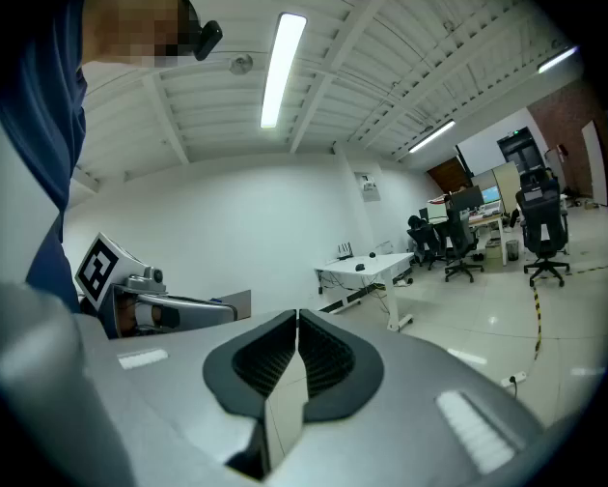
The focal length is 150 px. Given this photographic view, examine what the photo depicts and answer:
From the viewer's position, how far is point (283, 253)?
196.5 cm

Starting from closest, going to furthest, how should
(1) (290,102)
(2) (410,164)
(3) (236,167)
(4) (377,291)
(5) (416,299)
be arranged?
(1) (290,102) → (5) (416,299) → (3) (236,167) → (4) (377,291) → (2) (410,164)

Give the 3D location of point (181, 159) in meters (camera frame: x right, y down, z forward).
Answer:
(-1.713, -1.168, 1.492)

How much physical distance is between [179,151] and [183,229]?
1059 mm

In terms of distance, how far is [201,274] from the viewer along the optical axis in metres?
1.56

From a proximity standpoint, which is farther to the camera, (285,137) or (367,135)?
(367,135)

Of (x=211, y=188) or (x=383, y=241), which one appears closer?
(x=211, y=188)

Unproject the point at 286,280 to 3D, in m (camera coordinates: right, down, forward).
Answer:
(-0.241, 0.505, 1.933)

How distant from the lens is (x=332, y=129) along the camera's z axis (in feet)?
6.92

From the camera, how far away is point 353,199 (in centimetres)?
246.6

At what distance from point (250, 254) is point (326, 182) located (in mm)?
1715

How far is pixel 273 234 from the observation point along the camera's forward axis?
1.95 m

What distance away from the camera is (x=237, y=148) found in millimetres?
1906

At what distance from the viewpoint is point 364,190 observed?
239.6 cm

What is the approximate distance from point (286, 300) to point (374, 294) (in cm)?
145.6

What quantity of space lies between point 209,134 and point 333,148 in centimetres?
219.2

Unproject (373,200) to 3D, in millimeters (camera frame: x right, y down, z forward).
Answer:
(1275, -774, 2448)

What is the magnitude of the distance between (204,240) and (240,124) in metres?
1.62

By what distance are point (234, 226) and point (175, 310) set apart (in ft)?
6.15

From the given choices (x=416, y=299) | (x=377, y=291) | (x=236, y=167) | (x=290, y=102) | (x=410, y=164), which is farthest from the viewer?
(x=410, y=164)

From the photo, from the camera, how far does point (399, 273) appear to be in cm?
243.3

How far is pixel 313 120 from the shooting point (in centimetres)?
181.6
